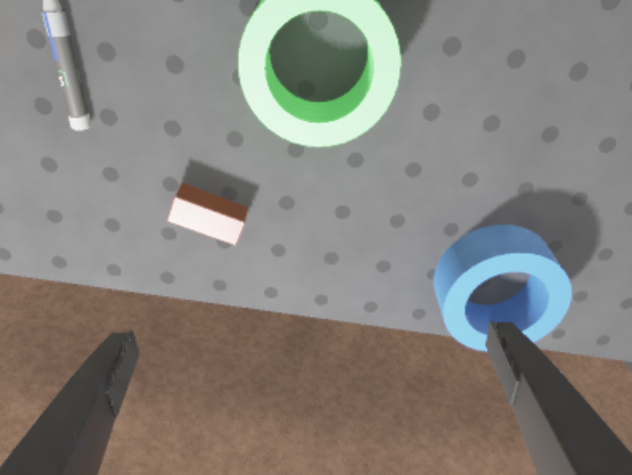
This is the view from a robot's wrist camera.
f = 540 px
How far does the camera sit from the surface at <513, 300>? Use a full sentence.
Judging by eye, the surface at <513, 300> is 54 cm from the camera.

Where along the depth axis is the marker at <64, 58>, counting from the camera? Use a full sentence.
The photo places the marker at <64, 58> at a depth of 40 cm.

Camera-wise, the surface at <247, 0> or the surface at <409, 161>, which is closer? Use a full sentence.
Weighing the surface at <247, 0> against the surface at <409, 161> for camera distance, the nearer is the surface at <247, 0>.

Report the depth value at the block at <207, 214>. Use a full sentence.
Relative to the camera, the block at <207, 214> sits at a depth of 46 cm.

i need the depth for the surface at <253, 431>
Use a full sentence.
The depth of the surface at <253, 431> is 72 cm.

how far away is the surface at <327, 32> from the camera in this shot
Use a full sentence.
The camera sees the surface at <327, 32> at a depth of 41 cm.

